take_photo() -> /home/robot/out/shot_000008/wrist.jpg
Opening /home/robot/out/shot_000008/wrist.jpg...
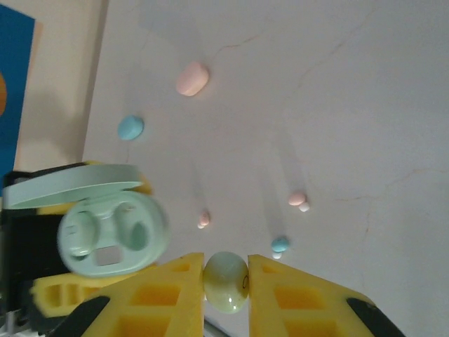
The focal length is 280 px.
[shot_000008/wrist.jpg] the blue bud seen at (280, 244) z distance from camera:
33.9 cm
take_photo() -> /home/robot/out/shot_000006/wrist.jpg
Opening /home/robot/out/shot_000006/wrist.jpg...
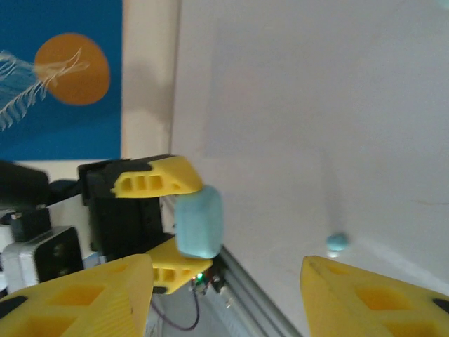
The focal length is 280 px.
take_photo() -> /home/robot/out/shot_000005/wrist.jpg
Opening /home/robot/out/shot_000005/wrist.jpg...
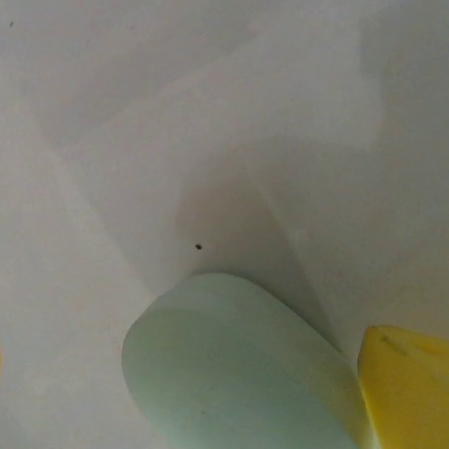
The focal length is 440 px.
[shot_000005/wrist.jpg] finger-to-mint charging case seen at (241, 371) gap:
1.5 cm
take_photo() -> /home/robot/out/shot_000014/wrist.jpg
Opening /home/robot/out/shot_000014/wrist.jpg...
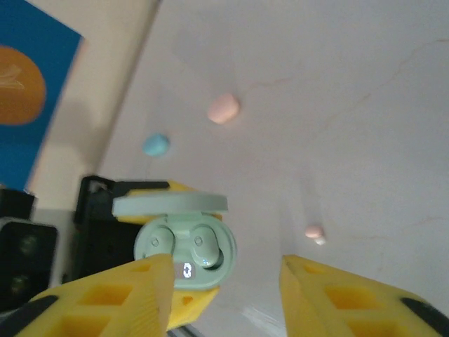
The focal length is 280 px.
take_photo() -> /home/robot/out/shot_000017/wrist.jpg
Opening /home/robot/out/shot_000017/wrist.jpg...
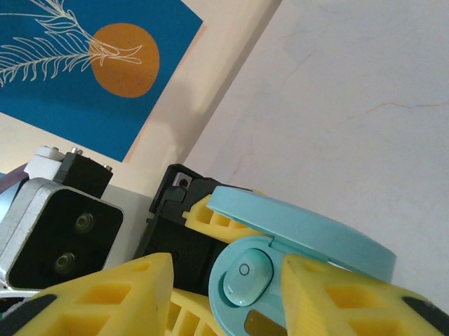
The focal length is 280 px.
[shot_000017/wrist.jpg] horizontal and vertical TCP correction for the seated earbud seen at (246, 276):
0.7 cm right and 0.8 cm down
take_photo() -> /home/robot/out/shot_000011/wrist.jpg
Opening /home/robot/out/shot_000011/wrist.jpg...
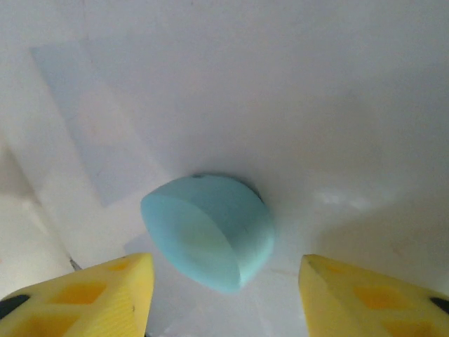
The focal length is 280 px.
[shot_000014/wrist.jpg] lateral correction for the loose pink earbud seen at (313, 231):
right
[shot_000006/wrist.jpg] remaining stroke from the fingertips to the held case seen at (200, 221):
8.6 cm
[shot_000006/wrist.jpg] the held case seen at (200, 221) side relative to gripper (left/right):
left
